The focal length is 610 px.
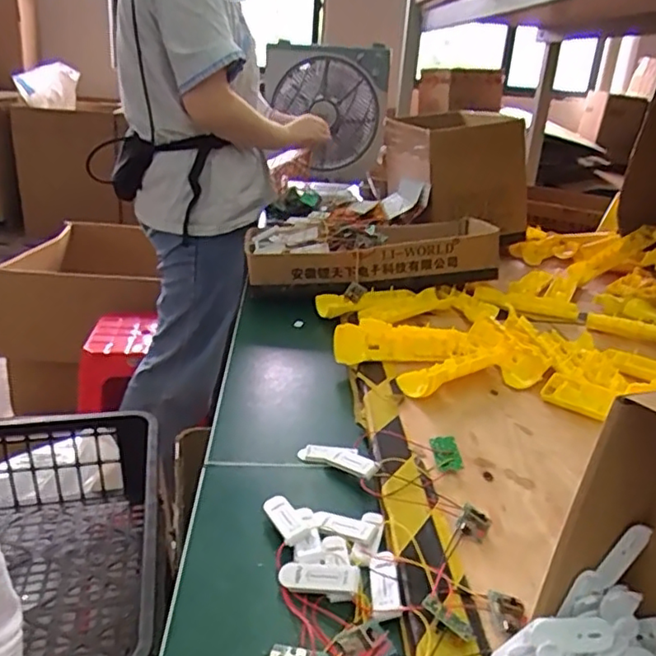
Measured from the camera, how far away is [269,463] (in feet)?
1.959

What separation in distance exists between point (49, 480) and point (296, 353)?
1.237 ft

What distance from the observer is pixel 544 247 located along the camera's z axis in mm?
1275

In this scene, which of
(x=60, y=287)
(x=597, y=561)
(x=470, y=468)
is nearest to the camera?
(x=597, y=561)

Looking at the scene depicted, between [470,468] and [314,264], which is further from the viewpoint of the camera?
[314,264]

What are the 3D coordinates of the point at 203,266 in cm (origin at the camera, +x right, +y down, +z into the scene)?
(-24.4, -12.1, 120.1)

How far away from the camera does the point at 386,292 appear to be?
3.164 feet

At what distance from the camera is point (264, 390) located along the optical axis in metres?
0.738

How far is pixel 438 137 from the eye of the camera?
113.8cm

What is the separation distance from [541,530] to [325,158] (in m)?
1.492

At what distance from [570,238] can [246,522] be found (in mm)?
1028

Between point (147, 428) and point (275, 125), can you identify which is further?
point (275, 125)

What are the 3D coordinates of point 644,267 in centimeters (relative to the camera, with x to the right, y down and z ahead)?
(55.1, -10.5, 106.1)

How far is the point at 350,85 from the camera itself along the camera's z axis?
1683 mm

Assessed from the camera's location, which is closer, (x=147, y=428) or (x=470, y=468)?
(x=470, y=468)

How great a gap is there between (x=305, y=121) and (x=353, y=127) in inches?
22.88

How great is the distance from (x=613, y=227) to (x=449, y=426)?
780mm

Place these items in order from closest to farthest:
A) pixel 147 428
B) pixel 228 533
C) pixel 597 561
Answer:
pixel 597 561, pixel 228 533, pixel 147 428

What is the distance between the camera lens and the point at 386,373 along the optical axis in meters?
0.767

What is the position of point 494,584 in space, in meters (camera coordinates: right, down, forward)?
(0.122, 0.188, 0.447)

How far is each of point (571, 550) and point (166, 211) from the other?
100.6cm

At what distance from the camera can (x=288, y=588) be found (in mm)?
444

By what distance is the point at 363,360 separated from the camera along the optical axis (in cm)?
78.2
